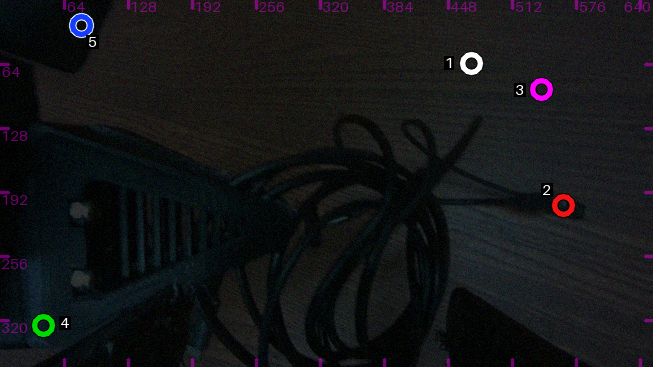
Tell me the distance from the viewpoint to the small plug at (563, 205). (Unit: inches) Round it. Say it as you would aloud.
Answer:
Ten inches
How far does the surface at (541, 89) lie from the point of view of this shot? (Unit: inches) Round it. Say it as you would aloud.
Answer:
Eleven inches
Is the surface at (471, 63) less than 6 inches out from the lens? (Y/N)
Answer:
N
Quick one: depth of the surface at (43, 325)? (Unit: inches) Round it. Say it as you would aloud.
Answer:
Four inches
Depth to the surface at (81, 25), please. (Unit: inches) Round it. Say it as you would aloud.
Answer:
Five inches
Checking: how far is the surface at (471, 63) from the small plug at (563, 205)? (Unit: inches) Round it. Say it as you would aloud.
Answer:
Six inches
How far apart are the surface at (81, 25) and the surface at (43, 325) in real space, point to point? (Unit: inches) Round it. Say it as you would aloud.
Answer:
Four inches
